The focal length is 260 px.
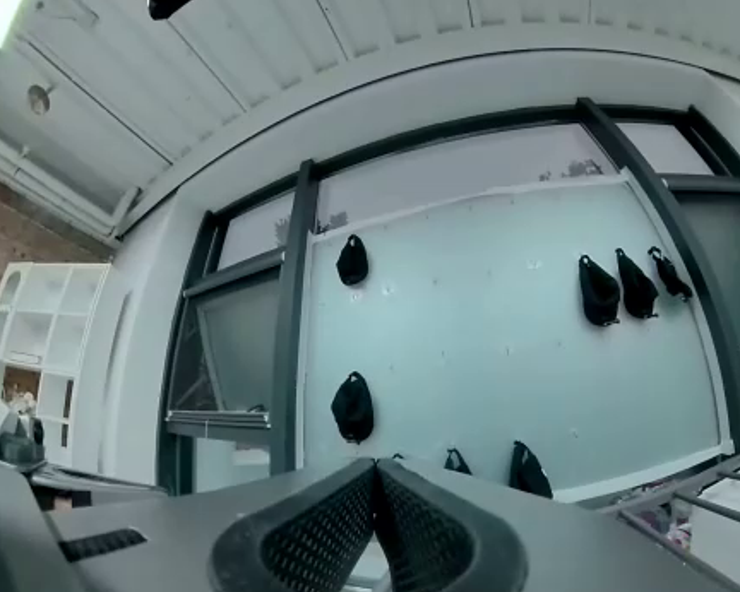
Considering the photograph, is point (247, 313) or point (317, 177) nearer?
point (247, 313)

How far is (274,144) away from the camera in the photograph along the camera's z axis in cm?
144.4

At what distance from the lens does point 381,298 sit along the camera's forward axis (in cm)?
106.1

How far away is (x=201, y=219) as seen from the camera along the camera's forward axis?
176.3cm

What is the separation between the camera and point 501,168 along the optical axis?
115.5 cm

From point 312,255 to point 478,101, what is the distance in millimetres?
1227

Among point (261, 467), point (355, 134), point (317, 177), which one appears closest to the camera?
point (261, 467)

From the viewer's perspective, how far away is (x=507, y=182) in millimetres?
1104

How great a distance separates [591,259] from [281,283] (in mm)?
1290

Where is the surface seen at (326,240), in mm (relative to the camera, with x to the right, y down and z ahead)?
(-223, -288, 1324)

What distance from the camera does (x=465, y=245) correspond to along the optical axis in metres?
1.025

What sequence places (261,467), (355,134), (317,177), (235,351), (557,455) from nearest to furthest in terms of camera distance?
(557,455)
(261,467)
(235,351)
(355,134)
(317,177)

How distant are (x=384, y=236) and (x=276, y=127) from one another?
96.5cm

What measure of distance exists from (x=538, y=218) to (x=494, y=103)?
77.7 centimetres

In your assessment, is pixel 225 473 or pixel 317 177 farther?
pixel 317 177

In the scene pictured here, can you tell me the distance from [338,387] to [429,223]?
0.805 m

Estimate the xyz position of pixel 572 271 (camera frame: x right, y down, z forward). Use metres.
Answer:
(0.749, -0.112, 0.822)

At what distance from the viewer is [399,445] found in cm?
78.8

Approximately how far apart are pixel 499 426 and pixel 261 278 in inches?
51.10

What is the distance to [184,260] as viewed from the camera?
1.570 m

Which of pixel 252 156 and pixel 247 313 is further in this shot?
pixel 252 156

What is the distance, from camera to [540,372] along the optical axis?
72.9 cm

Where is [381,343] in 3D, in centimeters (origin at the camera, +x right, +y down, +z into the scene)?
(4.3, 17.9, 97.7)
